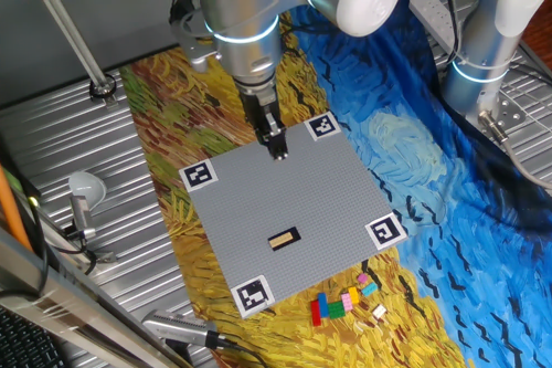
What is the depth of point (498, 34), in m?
0.97
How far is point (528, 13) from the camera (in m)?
0.94
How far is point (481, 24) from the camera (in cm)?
96.9
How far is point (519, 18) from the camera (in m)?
0.93
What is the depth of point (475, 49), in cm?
101.8
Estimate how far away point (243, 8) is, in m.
0.64
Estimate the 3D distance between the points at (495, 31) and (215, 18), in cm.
54.8
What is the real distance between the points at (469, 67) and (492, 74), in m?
0.05
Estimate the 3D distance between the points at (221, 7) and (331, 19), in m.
0.14
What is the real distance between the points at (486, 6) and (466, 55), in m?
0.13
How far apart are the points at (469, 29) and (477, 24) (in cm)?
2.6
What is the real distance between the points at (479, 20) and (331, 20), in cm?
42.8
